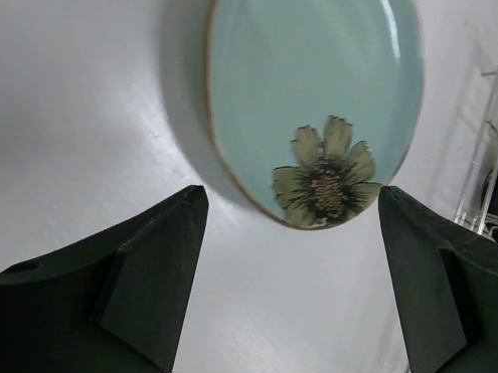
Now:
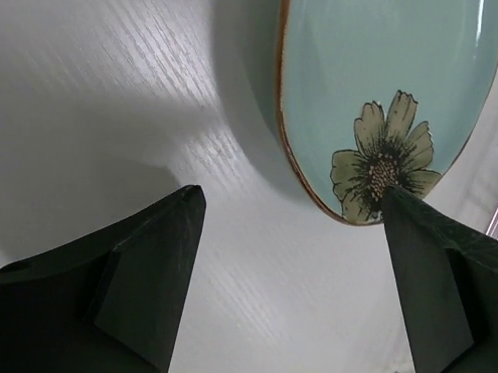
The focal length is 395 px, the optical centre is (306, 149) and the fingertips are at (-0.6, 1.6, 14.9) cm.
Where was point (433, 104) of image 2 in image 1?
[367, 125]
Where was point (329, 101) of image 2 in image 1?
[263, 127]
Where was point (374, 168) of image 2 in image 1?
[317, 182]
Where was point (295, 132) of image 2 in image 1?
[231, 151]
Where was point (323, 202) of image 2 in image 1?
[269, 210]
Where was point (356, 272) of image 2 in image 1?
[317, 277]
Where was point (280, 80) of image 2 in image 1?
[208, 105]
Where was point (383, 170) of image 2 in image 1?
[327, 183]
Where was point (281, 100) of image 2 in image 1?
[211, 122]
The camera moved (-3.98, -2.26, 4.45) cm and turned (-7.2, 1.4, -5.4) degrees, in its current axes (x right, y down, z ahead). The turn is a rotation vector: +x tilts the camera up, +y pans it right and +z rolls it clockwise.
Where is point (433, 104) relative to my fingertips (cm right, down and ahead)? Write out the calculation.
In image 1: (367, 125)
Lens distortion: small
With the camera's turn undone = (367, 125) rotated by (7.2, -1.4, 5.4) degrees = (362, 80)
Disparity in x = 362 - 433 = -71 px
Pixels from centre = 362 - 306 = 56 px
Depth = (focal length × move right - pixels from centre × move ahead) / disparity = (395 × (-3.98) - 56 × 4.45) / (-71) = (-1572.1 - 249.2) / (-71) = -1821.3 / (-71) = 25.7 cm
Right of the camera = (x - centre x) × depth / focal length = (433 - 306) × 25.7 / 395 = 8.3 cm
Down from the camera = (y - centre y) × depth / focal length = (104 - 149) × 25.7 / 395 = -2.9 cm
Offset = (right, down, depth) - fingertips = (8.3, -2.9, 25.7) - (-0.6, 1.6, 14.9) = (8.9, -4.5, 10.8) cm
Between the fingers? no
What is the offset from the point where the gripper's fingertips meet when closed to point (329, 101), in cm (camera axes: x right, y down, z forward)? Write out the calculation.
In image 1: (263, 127)
Lens distortion: small
With the camera's turn undone = (263, 127) rotated by (7.2, -1.4, 5.4) degrees = (257, 72)
Disparity in x = 257 - 329 = -72 px
Pixels from centre = 257 - 306 = -49 px
Depth = (focal length × move right - pixels from centre × move ahead) / disparity = (395 × (-3.98) - (-49) × 4.45) / (-72) = (-1572.1 - (-218.05)) / (-72) = -1354.05 / (-72) = 18.8 cm
Right of the camera = (x - centre x) × depth / focal length = (329 - 306) × 18.8 / 395 = 1.1 cm
Down from the camera = (y - centre y) × depth / focal length = (101 - 149) × 18.8 / 395 = -2.3 cm
Offset = (right, down, depth) - fingertips = (1.1, -2.3, 18.8) - (-0.6, 1.6, 14.9) = (1.7, -3.9, 3.9) cm
Between the fingers? no
